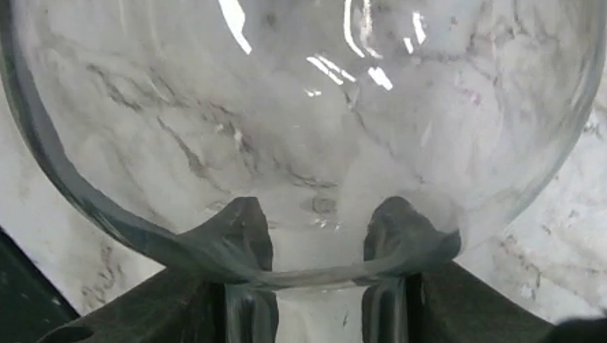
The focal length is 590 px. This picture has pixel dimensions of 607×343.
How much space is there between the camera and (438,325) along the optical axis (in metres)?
0.077

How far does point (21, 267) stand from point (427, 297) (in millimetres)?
224

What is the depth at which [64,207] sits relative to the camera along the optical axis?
257mm

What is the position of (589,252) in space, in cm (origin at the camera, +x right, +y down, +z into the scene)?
(11.7, 3.3, 23.5)

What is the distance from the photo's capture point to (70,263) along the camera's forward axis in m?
0.260

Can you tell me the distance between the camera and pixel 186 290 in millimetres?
94

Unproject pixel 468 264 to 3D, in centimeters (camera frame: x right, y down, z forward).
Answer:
(6.8, 3.8, 24.1)

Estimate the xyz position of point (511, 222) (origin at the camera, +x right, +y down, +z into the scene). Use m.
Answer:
(0.082, 0.020, 0.229)

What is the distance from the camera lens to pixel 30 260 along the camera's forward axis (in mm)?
263

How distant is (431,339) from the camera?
0.232 ft

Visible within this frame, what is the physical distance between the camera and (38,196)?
258 mm

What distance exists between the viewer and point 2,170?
0.845 feet

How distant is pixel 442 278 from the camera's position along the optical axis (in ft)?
0.314
